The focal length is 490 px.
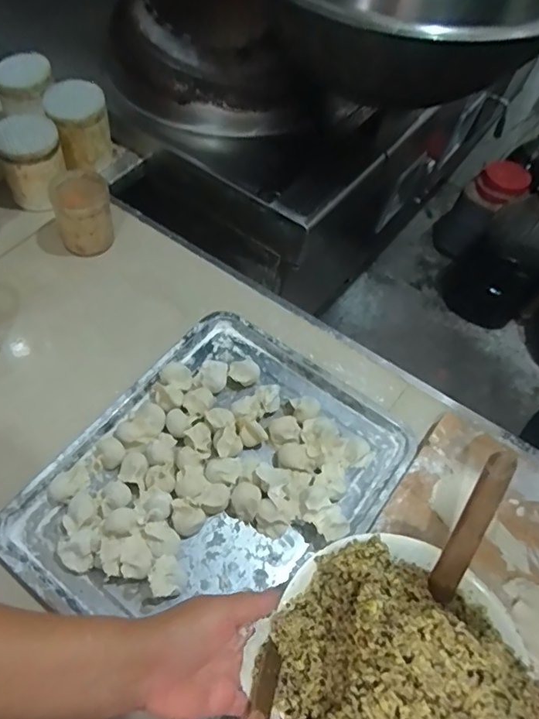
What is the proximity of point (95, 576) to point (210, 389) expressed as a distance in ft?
0.870

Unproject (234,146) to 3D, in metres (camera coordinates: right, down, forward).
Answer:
(-0.080, -0.405, 1.016)

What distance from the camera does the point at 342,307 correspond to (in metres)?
1.823

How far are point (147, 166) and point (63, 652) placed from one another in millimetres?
849

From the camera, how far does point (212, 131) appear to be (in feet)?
3.268

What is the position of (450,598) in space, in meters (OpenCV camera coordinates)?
(0.168, 0.231, 0.461)

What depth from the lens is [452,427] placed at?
640 mm

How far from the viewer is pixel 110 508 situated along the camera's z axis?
51.4cm

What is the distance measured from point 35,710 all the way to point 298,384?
485mm

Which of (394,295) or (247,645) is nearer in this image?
(247,645)

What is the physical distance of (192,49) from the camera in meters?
0.926

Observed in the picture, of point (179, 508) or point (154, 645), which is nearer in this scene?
point (154, 645)

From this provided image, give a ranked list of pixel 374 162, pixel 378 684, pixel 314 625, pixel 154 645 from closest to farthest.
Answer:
pixel 154 645
pixel 378 684
pixel 314 625
pixel 374 162

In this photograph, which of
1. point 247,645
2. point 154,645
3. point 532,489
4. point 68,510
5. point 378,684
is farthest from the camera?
point 532,489

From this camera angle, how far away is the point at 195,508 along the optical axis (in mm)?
518

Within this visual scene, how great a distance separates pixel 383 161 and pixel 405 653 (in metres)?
0.819

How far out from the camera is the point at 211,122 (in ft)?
3.240

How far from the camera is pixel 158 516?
0.507 metres

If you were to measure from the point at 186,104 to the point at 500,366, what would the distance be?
1.298 metres

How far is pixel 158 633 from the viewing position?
11.73 inches

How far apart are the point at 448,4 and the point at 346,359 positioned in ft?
1.667

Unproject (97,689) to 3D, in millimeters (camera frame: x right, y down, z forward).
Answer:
(-110, 213, 273)
